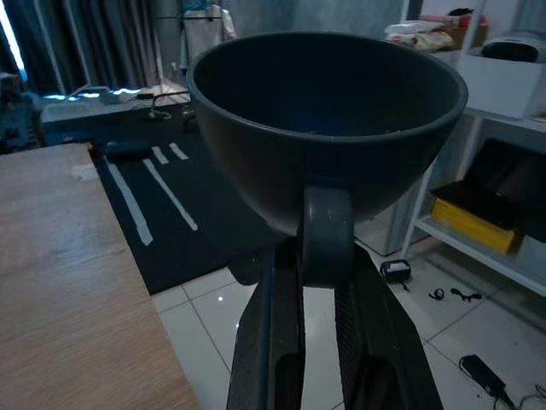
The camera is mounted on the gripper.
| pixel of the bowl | (328,112) |
